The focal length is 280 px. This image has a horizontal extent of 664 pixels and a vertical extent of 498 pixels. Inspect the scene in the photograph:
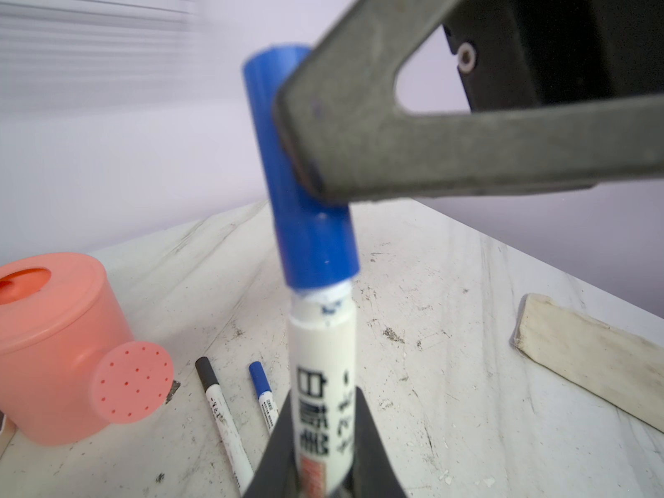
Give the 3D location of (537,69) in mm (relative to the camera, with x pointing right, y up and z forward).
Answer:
(48, 39, 66)

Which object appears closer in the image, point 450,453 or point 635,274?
point 450,453

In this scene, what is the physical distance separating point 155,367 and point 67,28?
1.260 feet

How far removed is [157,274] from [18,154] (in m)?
0.20

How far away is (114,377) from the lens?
155mm

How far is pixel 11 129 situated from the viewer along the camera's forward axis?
312 mm

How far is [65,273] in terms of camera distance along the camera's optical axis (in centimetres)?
21.6

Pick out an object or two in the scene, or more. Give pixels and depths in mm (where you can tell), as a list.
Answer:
- pen [322,345]: 50 mm
- bench [454,301]: 408 mm
- blue cap [311,232]

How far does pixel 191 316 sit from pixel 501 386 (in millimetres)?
366

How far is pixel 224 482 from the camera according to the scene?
8.81 inches

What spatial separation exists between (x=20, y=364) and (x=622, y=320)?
25.85 inches

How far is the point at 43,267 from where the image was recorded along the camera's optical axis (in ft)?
0.72

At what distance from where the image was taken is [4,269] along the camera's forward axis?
0.21m

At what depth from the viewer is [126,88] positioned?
366mm

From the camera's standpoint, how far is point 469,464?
0.25m

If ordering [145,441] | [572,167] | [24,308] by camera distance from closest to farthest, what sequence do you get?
1. [572,167]
2. [24,308]
3. [145,441]

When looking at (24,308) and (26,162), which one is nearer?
(24,308)

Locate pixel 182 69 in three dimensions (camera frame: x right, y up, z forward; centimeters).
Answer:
(-21.8, 24.4, 39.9)
